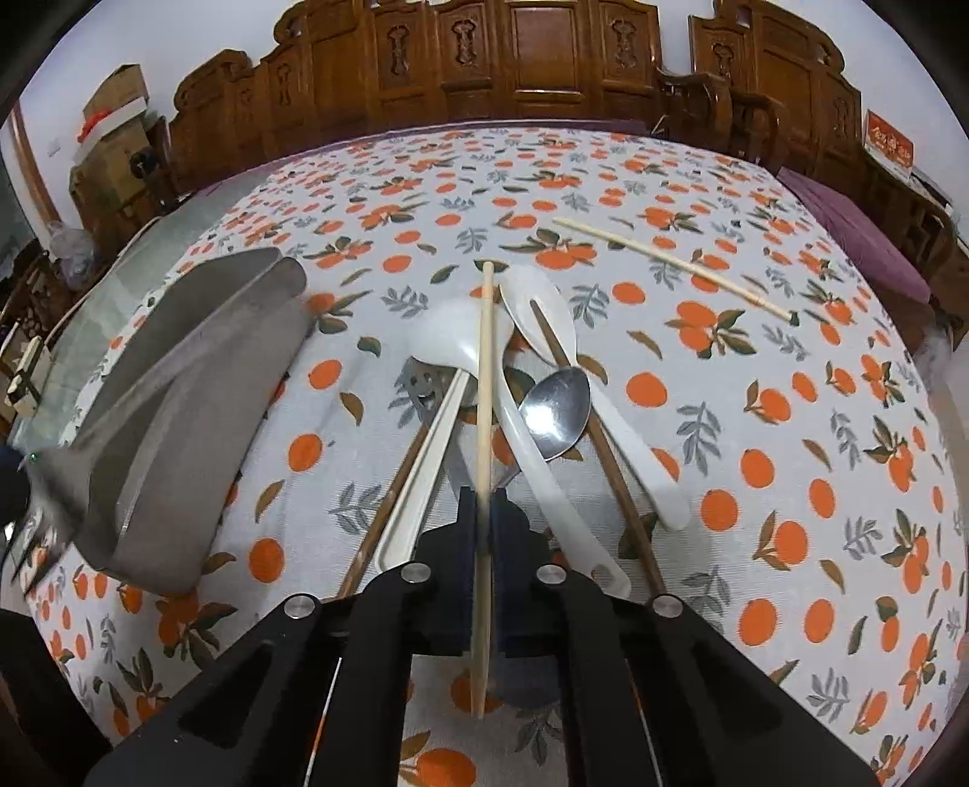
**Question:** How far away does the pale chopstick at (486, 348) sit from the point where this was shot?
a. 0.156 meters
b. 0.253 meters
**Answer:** a

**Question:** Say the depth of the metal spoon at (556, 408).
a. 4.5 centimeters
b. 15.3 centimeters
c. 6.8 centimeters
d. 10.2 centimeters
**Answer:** b

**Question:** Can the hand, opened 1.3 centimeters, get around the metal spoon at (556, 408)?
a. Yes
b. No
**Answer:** b

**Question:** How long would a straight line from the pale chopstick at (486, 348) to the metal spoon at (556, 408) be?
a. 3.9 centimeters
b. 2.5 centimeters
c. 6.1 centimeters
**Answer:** a

